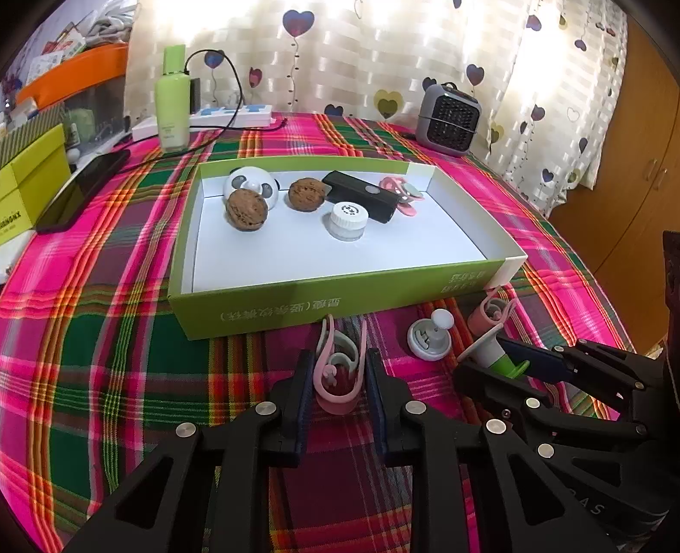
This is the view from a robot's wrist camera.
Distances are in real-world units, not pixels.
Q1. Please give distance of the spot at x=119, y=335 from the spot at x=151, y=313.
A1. 2.6 cm

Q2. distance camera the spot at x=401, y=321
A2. 15.6 cm

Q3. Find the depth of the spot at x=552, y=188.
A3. 68.4 cm

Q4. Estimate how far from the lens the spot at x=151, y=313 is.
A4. 12.7 cm

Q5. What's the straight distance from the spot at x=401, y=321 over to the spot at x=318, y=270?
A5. 6.2 cm

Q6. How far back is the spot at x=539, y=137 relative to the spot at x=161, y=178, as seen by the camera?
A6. 40.1 cm

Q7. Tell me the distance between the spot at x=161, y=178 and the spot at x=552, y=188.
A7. 107.8 cm

